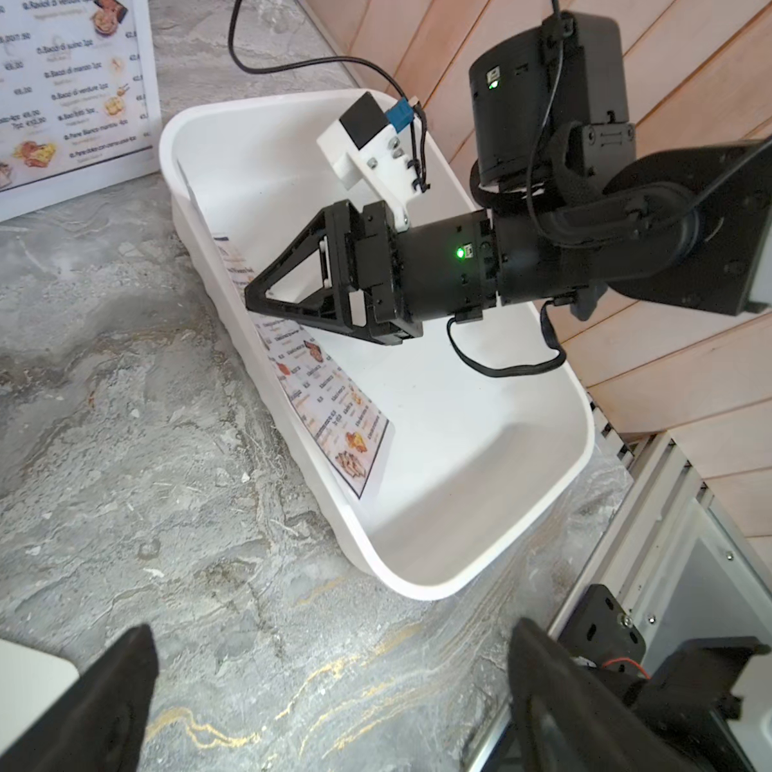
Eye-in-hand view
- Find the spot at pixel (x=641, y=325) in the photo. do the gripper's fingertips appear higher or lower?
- The gripper's fingertips are lower in the photo.
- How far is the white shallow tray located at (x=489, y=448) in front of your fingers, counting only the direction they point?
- About 27.2 cm.
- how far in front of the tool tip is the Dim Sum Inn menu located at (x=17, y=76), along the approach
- About 23.4 cm, forward only.
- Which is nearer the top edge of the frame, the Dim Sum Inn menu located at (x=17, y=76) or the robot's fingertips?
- The Dim Sum Inn menu located at (x=17, y=76) is nearer the top of the frame than the robot's fingertips.
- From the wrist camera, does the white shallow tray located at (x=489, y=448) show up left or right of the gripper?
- That's right.
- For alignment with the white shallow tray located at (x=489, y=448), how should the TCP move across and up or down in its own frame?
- Move the gripper 14.6 cm right and 13.3 cm down.
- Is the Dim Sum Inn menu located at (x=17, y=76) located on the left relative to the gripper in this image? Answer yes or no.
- yes
